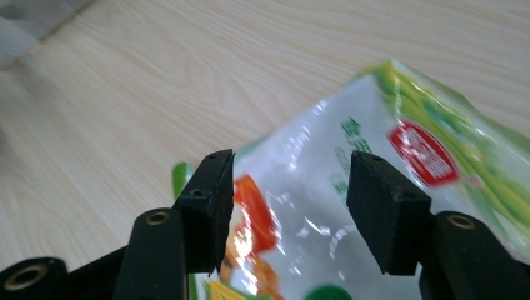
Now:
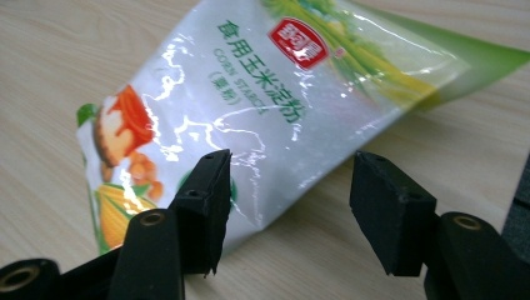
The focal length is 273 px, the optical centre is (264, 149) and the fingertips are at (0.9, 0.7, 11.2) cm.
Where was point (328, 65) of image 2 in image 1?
[459, 191]
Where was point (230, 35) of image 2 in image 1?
[352, 134]
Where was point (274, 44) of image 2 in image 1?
[393, 147]
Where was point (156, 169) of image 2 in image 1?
[279, 281]
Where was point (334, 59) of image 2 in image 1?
[467, 186]
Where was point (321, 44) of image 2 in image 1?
[451, 163]
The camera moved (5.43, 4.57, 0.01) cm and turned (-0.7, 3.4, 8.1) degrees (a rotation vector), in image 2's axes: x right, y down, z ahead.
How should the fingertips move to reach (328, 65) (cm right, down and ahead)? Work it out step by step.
Match in image 1: (459, 191)
Lens distortion: small
Corrected for the turn = (459, 191) rotated by (0.7, -3.4, -8.1) degrees = (439, 160)
Disparity in x = 439 - 328 = 111 px
Pixels from centre = 439 - 264 = 175 px
Depth = (focal length * move right - pixels from centre * move ahead) / disparity = (273 * 5.43 - 175 * 0.01) / 111 = (1482.39 - 1.75) / 111 = 1480.64 / 111 = 13.3 cm
Right of the camera = (x - centre x) * depth / focal length = (328 - 264) * 13.3 / 273 = 3.1 cm
Down from the camera = (y - centre y) * depth / focal length = (65 - 149) * 13.3 / 273 = -4.1 cm
Offset = (right, down, depth) - fingertips = (3.1, -4.1, 13.3) - (0.9, 0.7, 11.2) = (2.2, -4.8, 2.1) cm
If I closed now, would that point be between the fingertips? no
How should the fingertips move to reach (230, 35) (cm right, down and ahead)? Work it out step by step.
Match in image 1: (352, 134)
Lens distortion: small
Corrected for the turn = (352, 134) rotated by (0.7, -3.4, -8.1) degrees = (331, 120)
Disparity in x = 331 - 230 = 101 px
Pixels from centre = 331 - 264 = 67 px
Depth = (focal length * move right - pixels from centre * move ahead) / disparity = (273 * 5.43 - 67 * 0.01) / 101 = (1482.39 - 0.67) / 101 = 1481.72 / 101 = 14.7 cm
Right of the camera = (x - centre x) * depth / focal length = (230 - 264) * 14.7 / 273 = -1.8 cm
Down from the camera = (y - centre y) * depth / focal length = (35 - 149) * 14.7 / 273 = -6.1 cm
Offset = (right, down, depth) - fingertips = (-1.8, -6.1, 14.7) - (0.9, 0.7, 11.2) = (-2.7, -6.8, 3.5) cm
If I closed now, would that point be between the fingertips? no
